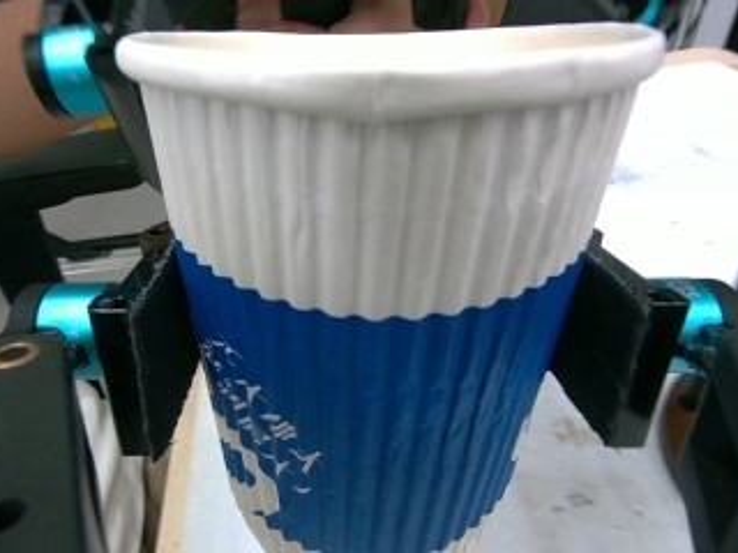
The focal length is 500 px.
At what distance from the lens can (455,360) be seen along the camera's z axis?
71 millimetres

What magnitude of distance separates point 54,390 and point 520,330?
0.204ft

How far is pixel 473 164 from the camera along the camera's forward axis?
0.055m

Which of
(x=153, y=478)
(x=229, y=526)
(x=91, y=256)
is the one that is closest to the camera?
(x=229, y=526)

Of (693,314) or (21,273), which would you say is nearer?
(693,314)

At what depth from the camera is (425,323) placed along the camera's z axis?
6.6 centimetres

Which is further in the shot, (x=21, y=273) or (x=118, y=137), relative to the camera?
(x=21, y=273)

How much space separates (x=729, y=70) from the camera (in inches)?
20.76

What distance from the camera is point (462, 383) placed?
0.073 meters

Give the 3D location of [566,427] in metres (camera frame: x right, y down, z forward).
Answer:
(0.087, 0.067, 0.231)

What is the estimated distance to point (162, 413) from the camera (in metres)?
0.081

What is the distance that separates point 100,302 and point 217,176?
0.098 feet

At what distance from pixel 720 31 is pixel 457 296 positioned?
5.253 ft

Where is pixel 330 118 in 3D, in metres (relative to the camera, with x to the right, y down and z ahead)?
(-0.004, -0.016, 0.052)

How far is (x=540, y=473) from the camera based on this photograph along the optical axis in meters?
0.216

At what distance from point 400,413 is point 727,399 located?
0.137ft

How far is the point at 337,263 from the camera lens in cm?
6.1

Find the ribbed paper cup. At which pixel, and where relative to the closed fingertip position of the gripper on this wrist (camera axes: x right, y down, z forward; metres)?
(390, 286), offset (0.004, -0.005, -0.050)
